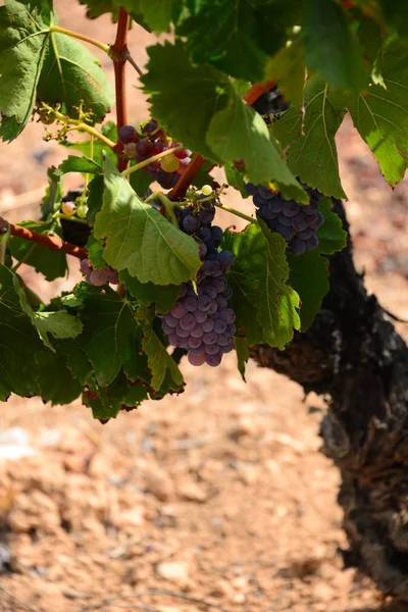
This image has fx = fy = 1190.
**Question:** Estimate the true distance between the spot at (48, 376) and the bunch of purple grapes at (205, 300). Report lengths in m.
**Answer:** 0.254 meters

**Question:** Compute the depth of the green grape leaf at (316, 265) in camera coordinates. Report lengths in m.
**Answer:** 1.260 meters

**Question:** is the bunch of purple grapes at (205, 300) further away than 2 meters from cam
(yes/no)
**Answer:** no

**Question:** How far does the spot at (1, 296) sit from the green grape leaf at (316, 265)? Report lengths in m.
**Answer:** 0.331 meters

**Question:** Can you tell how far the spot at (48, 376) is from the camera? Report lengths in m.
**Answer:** 1.310 meters

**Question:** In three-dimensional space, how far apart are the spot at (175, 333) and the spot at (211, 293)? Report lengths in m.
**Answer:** 0.054 meters

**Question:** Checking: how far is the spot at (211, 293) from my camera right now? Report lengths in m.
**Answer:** 1.152 meters

